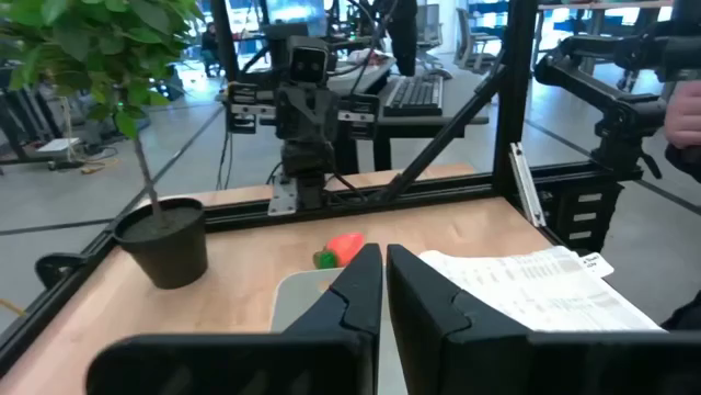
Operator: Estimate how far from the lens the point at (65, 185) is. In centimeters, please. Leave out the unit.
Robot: 303.8
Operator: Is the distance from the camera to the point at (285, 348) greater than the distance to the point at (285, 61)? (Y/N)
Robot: N
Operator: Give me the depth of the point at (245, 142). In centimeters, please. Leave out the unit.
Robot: 358.1
